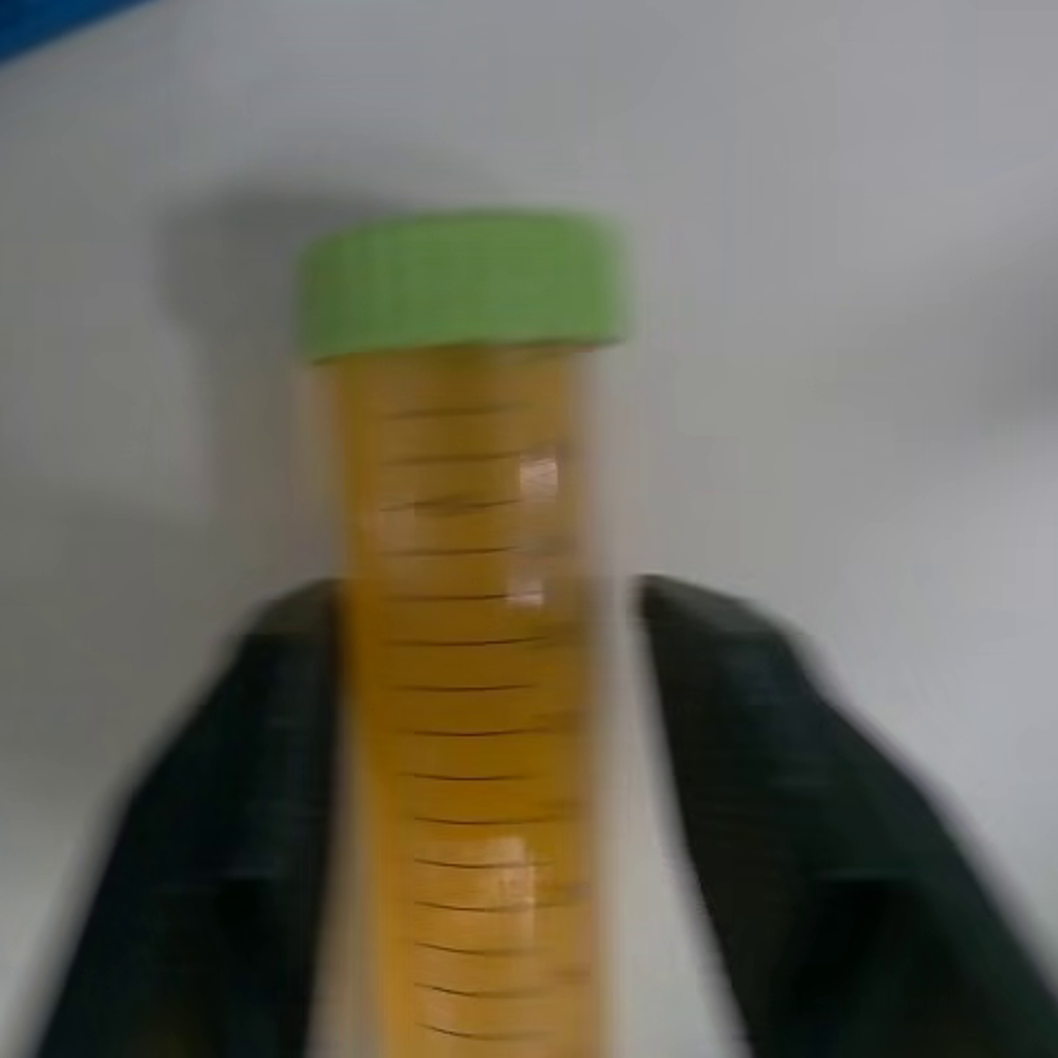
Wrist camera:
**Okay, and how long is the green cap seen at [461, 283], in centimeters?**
It's 3.5 cm long.

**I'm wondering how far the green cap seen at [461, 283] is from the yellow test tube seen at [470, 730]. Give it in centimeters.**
Roughly 4.7 cm in a straight line.

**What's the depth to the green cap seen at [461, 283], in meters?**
Around 0.084 m.

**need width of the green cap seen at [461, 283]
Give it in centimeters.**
Probably around 1.2 cm.

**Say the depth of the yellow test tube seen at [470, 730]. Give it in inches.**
Looks like 3.7 in.

